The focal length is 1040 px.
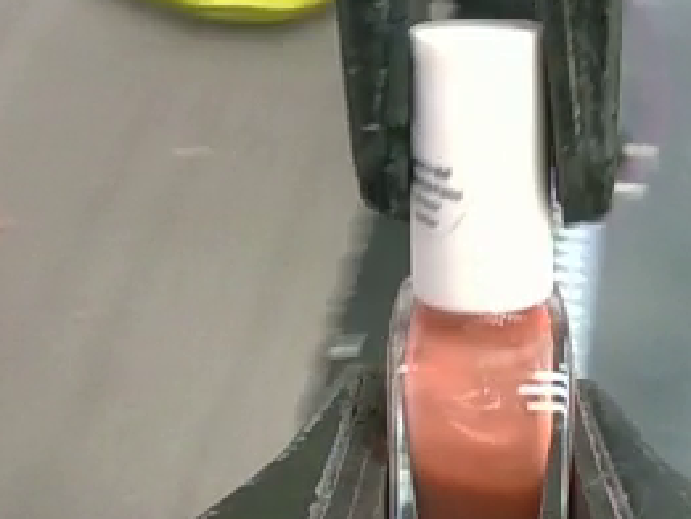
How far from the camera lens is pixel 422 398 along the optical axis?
0.357 ft

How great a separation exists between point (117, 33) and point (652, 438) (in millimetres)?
367

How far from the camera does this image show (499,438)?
108 mm

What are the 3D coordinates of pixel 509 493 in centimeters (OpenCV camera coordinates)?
(1.8, 2.5, 10.9)

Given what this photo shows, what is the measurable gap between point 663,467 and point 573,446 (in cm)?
1.1

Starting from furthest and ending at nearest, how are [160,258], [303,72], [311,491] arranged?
[303,72] > [160,258] > [311,491]

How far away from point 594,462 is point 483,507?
0.045 feet

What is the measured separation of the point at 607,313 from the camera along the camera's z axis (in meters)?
0.563

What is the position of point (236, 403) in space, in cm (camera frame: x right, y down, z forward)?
(-4.8, 6.6, 48.6)

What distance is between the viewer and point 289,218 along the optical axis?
1.817 feet

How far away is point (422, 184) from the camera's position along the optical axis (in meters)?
0.109

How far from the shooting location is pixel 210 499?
45.8 cm

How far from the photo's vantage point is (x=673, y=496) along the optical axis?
9.1cm

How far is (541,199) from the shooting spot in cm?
10.9

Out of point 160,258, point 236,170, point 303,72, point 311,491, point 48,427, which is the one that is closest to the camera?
point 311,491

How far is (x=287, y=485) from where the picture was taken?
101mm

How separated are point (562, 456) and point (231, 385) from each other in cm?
39.1

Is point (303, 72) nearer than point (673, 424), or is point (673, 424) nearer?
point (673, 424)

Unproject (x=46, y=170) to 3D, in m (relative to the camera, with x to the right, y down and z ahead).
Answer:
(-0.145, -0.044, 0.538)

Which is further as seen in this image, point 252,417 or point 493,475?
point 252,417

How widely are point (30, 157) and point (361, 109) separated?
0.458m

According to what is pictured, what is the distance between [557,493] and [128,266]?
1.396 ft

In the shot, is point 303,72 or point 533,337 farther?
point 303,72
